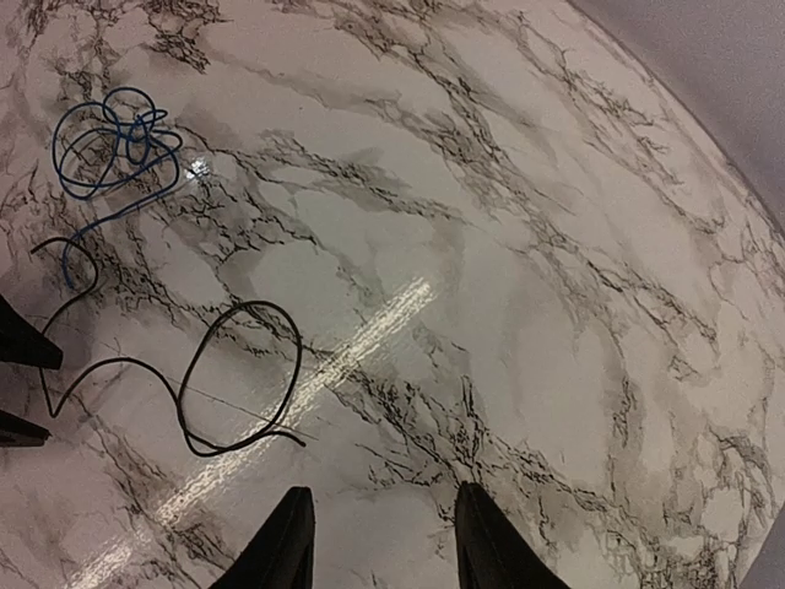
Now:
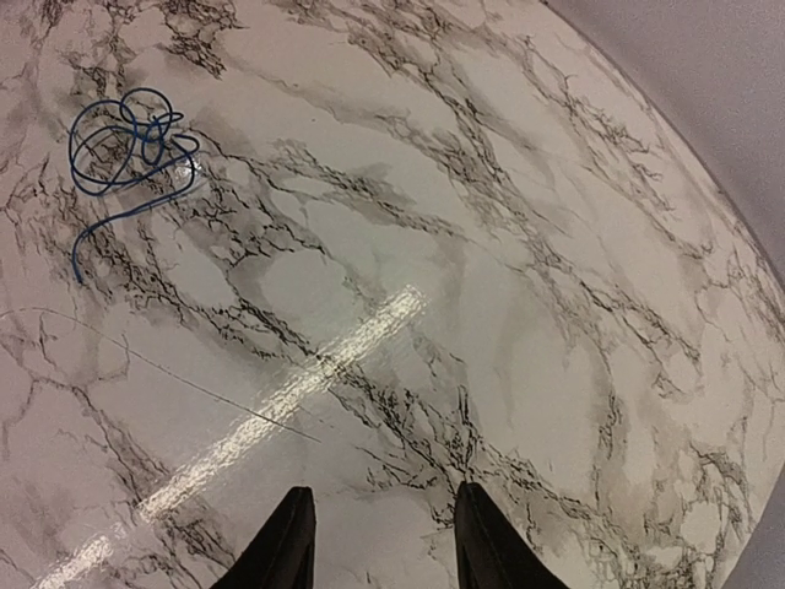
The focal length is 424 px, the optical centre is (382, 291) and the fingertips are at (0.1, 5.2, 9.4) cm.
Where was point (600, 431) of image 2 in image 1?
[614, 418]
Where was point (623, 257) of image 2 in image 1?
[632, 234]
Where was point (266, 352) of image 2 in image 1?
[259, 349]
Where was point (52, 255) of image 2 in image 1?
[43, 262]
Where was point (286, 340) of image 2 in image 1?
[279, 335]
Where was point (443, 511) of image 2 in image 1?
[450, 508]
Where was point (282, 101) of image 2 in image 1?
[268, 91]
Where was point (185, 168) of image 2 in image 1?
[171, 166]
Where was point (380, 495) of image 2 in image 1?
[383, 493]
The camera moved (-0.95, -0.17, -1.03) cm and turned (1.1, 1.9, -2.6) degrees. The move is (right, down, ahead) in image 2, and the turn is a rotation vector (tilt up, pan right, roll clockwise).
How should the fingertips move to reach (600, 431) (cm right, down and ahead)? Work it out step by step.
Match in image 1: (614, 418)
Lens distortion: too large to triangulate
Depth ≈ 22.7 cm
Right of the camera ≈ 13.4 cm
Down from the camera ≈ 8.6 cm
From the fingertips = (right, down, depth) - fingertips = (13.4, 8.6, 22.7) - (0.1, 5.2, 9.4) = (13.3, 3.4, 13.3) cm
Between the fingers? no
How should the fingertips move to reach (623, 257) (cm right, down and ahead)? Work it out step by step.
Match in image 1: (632, 234)
Lens distortion: too large to triangulate
Depth ≈ 26.5 cm
Right of the camera ≈ 17.0 cm
Down from the camera ≈ -2.4 cm
From the fingertips = (right, down, depth) - fingertips = (17.0, -2.4, 26.5) - (0.1, 5.2, 9.4) = (16.9, -7.6, 17.1) cm
Between the fingers? no
